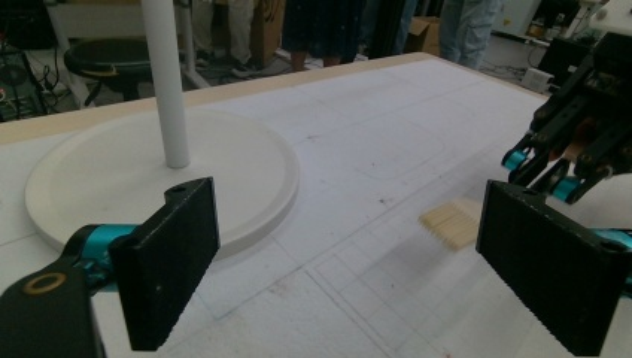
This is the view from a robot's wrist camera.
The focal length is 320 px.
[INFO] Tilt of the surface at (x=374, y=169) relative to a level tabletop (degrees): 0
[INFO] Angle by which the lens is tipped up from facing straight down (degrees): 54
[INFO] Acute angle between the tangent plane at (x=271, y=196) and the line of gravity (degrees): 89
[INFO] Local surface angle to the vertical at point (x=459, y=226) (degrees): 87
